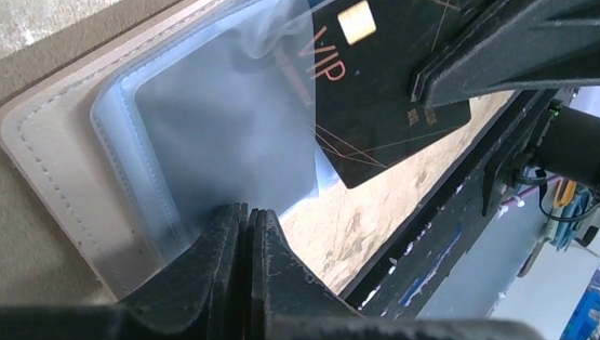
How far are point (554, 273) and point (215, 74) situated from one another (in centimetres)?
336.9

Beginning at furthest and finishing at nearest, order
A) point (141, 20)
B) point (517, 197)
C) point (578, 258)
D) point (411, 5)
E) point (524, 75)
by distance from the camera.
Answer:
point (578, 258), point (517, 197), point (524, 75), point (411, 5), point (141, 20)

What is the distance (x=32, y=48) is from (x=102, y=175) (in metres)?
0.033

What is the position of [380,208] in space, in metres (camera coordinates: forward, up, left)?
(0.265, -0.021, -0.044)

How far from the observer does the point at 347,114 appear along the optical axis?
152 millimetres

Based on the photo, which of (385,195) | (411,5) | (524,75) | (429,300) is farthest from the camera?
(429,300)

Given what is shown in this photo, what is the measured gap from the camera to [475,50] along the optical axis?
13.6cm

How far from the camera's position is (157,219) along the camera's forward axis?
0.404 feet

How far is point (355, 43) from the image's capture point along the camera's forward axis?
13.4 cm

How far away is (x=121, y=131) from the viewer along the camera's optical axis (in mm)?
102

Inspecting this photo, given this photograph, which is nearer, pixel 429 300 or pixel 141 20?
pixel 141 20

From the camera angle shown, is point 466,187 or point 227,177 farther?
point 466,187

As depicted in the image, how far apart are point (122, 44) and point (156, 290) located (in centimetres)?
5.2

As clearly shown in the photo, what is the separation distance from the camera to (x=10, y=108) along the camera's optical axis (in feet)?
0.282

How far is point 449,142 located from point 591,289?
10.607ft

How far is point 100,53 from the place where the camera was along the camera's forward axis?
0.311 ft

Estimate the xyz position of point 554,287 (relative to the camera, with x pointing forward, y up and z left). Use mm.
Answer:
(2943, -708, -1539)

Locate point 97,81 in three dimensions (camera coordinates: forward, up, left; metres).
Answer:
(0.095, 0.019, 0.043)

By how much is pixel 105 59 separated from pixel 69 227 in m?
0.041

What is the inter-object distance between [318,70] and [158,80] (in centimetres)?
5.2

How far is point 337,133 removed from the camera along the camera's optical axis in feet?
0.515

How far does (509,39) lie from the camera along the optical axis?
13.7 centimetres

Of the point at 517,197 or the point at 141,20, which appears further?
the point at 517,197
